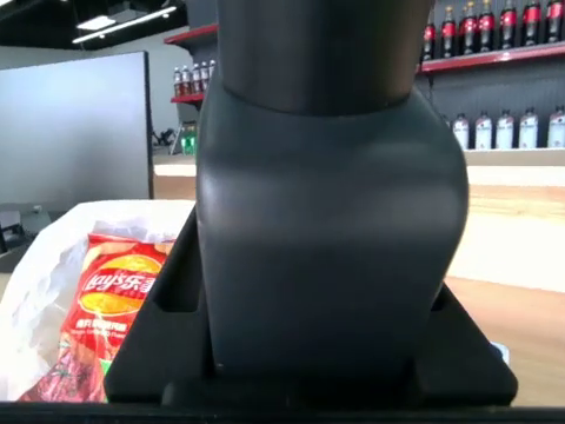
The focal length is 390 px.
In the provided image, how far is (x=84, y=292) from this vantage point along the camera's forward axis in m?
0.348

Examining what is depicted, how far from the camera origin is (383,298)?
0.210 feet

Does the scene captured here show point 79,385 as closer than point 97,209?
Yes

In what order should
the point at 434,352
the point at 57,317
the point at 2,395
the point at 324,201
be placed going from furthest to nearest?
the point at 57,317 > the point at 2,395 > the point at 434,352 > the point at 324,201

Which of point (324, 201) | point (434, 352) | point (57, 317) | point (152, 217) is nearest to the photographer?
point (324, 201)

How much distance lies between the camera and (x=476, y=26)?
6.075 ft

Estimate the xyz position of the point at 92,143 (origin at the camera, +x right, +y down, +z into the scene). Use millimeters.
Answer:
(-350, -127, 690)

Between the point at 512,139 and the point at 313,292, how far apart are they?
2.122 meters

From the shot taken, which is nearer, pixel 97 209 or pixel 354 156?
pixel 354 156

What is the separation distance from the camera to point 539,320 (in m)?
0.487

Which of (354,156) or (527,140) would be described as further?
(527,140)

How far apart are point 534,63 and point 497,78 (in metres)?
0.155

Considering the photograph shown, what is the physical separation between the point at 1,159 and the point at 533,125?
199.4 centimetres

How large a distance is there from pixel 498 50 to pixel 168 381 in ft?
7.125

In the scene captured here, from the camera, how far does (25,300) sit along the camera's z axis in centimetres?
35.2

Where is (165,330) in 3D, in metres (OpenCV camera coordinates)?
(-0.023, 0.024, 0.076)

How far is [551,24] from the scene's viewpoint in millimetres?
1697

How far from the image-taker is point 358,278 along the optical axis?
0.200ft

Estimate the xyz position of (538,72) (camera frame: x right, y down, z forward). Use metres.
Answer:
(1.185, -0.648, 1.850)

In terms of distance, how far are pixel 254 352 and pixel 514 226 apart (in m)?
0.551

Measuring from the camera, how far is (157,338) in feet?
0.243

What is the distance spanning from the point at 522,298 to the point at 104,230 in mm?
547

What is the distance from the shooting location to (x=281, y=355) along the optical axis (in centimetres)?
7.1
